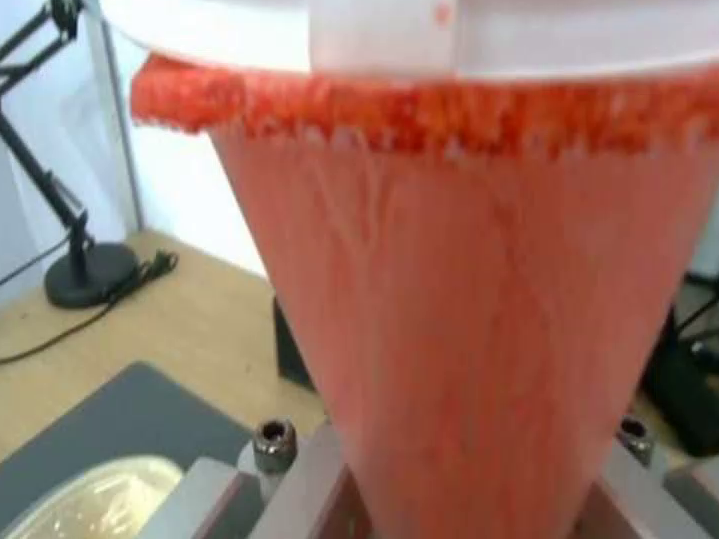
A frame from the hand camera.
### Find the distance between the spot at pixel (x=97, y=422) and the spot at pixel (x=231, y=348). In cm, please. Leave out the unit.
18.1

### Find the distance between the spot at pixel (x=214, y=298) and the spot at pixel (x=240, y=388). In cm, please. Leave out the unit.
19.3

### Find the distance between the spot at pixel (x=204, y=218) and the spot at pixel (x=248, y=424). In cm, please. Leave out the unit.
38.1

